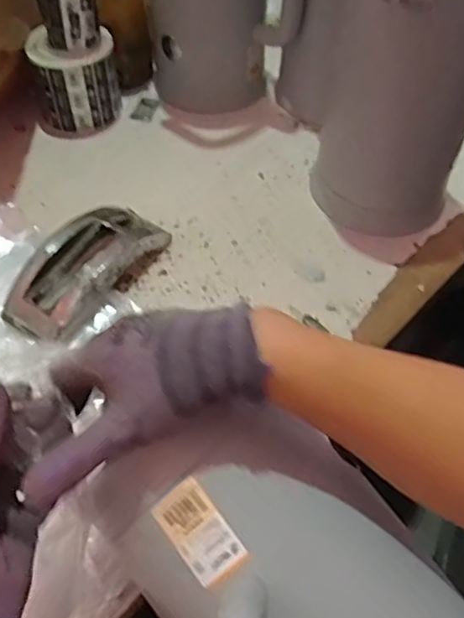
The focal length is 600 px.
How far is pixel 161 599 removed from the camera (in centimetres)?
40.8

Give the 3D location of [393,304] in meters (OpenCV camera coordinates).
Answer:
(0.176, -0.006, 0.643)

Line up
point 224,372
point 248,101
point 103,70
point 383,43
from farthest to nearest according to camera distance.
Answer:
point 248,101 → point 103,70 → point 383,43 → point 224,372

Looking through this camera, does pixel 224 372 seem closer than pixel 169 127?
Yes

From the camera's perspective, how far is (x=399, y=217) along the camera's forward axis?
684 millimetres

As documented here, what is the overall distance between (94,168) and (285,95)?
29.3cm

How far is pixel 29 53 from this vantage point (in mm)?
732

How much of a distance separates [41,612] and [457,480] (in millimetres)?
304

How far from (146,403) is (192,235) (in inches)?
15.44

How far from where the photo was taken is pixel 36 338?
603 millimetres

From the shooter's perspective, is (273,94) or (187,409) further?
(273,94)

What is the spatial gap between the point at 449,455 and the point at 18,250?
1.682 feet

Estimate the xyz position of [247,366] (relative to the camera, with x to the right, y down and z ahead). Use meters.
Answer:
(0.008, 0.029, 0.319)

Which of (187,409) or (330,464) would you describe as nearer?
(187,409)

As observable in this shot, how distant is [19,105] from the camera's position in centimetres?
82.0

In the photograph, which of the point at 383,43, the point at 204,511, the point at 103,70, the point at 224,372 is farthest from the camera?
the point at 103,70

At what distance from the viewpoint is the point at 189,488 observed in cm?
37.0

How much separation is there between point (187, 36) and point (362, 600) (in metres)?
0.675

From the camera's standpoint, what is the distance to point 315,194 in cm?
73.2

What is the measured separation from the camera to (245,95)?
0.850m

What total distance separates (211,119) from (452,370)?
0.596 meters

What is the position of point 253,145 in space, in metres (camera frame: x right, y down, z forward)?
(0.030, -0.224, 0.789)

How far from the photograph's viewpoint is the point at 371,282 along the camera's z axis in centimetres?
66.2
